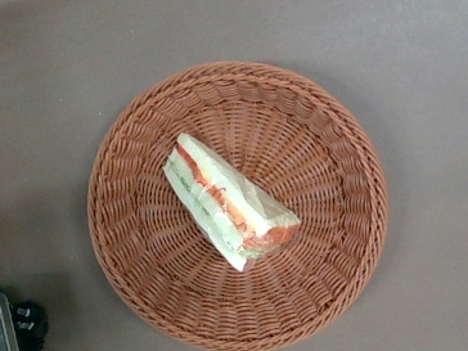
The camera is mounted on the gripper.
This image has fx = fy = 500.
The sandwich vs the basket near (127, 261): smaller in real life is the sandwich.
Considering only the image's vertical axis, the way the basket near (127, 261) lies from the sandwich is down.
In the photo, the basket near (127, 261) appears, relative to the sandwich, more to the left.
